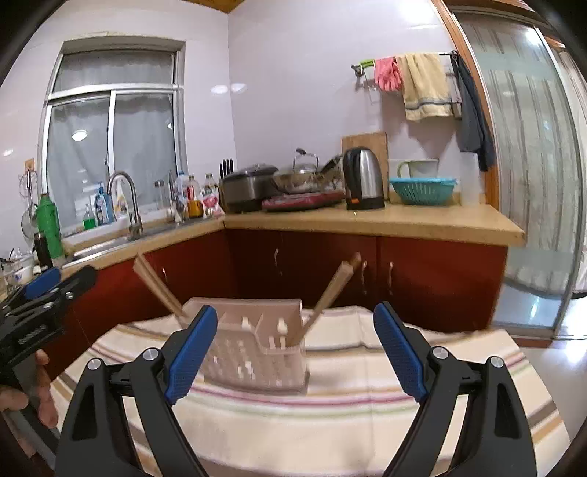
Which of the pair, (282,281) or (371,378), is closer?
(371,378)

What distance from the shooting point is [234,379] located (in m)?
0.304

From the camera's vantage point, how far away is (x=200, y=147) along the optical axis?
1441mm

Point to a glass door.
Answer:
(532, 164)

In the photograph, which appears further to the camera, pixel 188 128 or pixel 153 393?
pixel 188 128

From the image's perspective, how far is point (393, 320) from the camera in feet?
0.329

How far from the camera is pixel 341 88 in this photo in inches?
40.13

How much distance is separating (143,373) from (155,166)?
1732 millimetres

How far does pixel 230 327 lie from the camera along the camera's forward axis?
10.37 inches

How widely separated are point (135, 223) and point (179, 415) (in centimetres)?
114.5

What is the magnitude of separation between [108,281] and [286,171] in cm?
86.8

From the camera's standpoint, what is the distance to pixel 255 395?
0.300 m

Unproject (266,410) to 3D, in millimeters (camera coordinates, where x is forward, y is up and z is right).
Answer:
(271, -244, -42)

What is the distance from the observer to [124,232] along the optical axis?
1.071 m

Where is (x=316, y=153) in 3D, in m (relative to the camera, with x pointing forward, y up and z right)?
(1.257, 0.559, 0.127)

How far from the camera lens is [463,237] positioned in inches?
16.84

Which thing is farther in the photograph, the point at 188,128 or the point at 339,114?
the point at 188,128

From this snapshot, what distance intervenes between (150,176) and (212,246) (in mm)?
903
